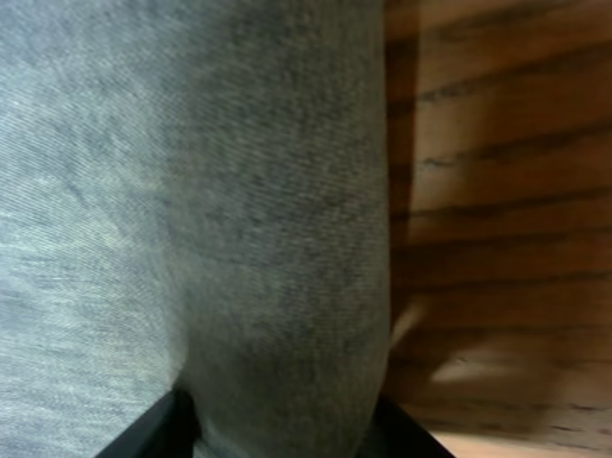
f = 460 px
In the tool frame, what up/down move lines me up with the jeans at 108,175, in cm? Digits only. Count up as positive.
4.6
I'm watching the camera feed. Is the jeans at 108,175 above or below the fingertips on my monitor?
above
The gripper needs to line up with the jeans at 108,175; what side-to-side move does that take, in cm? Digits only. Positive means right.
-3.5
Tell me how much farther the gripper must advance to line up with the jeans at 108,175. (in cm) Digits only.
2.1
